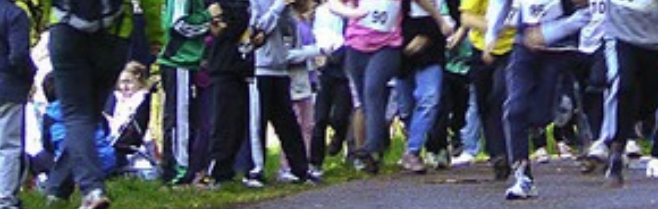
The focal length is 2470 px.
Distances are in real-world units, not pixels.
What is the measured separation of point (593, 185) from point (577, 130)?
24.3 ft

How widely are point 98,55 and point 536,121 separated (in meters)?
3.15

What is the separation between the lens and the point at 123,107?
18.2 metres

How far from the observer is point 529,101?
1454 centimetres

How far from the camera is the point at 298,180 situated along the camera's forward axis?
16.6 meters

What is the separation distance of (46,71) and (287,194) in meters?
2.87

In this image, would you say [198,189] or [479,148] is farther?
[479,148]

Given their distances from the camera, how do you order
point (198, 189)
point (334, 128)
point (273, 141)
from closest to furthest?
point (198, 189)
point (334, 128)
point (273, 141)

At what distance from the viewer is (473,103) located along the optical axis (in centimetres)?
2131

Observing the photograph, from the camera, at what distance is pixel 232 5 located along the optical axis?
1569 centimetres

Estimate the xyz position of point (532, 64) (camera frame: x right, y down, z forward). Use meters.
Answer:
(1.20, -0.23, 14.59)

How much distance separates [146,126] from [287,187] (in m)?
2.55

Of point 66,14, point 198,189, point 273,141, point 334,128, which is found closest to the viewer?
point 66,14

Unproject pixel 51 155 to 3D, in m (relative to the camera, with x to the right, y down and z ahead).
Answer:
(-1.93, 0.35, 17.34)

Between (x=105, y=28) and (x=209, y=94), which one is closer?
(x=105, y=28)

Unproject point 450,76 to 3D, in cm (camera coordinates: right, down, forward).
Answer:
(99, -23, 2013)

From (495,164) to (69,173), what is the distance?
3485mm

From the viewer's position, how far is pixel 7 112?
42.7ft

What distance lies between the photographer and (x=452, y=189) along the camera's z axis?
15.2 metres

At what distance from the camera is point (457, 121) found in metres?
21.0

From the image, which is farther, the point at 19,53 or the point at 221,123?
the point at 221,123

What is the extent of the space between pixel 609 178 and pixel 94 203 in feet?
11.9

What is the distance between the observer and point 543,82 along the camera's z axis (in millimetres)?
14647
